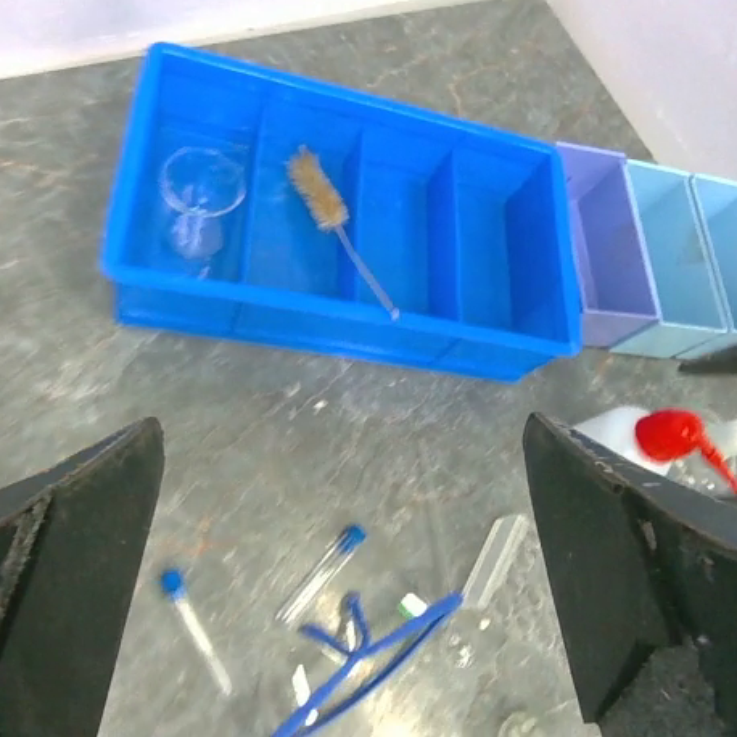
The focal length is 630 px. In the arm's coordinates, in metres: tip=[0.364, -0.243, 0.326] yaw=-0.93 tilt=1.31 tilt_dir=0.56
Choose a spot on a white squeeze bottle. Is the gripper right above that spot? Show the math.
White squeeze bottle: at (654, 440)
Spot straight below the gripper: (216, 563)
Offset right in the picture: about 0.265 m
Offset up in the picture: about 0.073 m
Picture right, in the arm's axes = (cos(yaw), sin(yaw)) = (cos(-0.93), sin(-0.93)) = (0.598, -0.802)
Picture up, in the arm's axes = (-sin(yaw), cos(yaw)) = (0.802, 0.598)
Move = offset right * picture right + offset up * picture up = 0.265 * (0.598, -0.802) + 0.073 * (0.802, 0.598) = (0.217, -0.169) m
Target = tip + move = (0.364, -0.243) + (0.217, -0.169) = (0.581, -0.412) m
Length of the move = sqrt(0.217^2 + (-0.169)^2) = 0.275 m
Lined up (within 0.02 m)? 0.275 >= 0.02, so no
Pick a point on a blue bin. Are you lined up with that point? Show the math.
Blue bin: at (496, 312)
Spot straight below the gripper: (216, 563)
Offset right in the picture: about 0.227 m
Offset up in the picture: about 0.221 m
Picture right, in the arm's axes = (cos(yaw), sin(yaw)) = (cos(-0.93), sin(-0.93)) = (0.598, -0.802)
Picture up, in the arm's axes = (-sin(yaw), cos(yaw)) = (0.802, 0.598)
Move = offset right * picture right + offset up * picture up = 0.227 * (0.598, -0.802) + 0.221 * (0.802, 0.598) = (0.313, -0.050) m
Target = tip + move = (0.364, -0.243) + (0.313, -0.050) = (0.677, -0.293) m
Length of the move = sqrt(0.313^2 + (-0.050)^2) = 0.317 m
Lined up (within 0.02 m)? 0.317 >= 0.02, so no
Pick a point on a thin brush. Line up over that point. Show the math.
Thin brush: at (325, 203)
Spot straight below the gripper: (216, 563)
Offset right in the picture: about 0.057 m
Offset up in the picture: about 0.271 m
Picture right, in the arm's axes = (cos(yaw), sin(yaw)) = (cos(-0.93), sin(-0.93)) = (0.598, -0.802)
Picture up, in the arm's axes = (-sin(yaw), cos(yaw)) = (0.802, 0.598)
Move = offset right * picture right + offset up * picture up = 0.057 * (0.598, -0.802) + 0.271 * (0.802, 0.598) = (0.251, 0.116) m
Target = tip + move = (0.364, -0.243) + (0.251, 0.116) = (0.615, -0.127) m
Length of the move = sqrt(0.251^2 + 0.116^2) = 0.277 m
Lined up already (within 0.02 m)? 0.277 >= 0.02, so no
